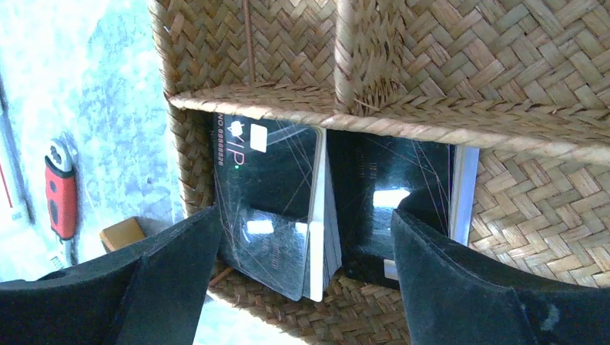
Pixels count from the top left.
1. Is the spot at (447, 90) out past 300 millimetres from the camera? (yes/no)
no
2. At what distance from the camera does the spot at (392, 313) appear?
159 millimetres
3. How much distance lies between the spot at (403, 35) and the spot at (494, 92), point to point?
43 millimetres
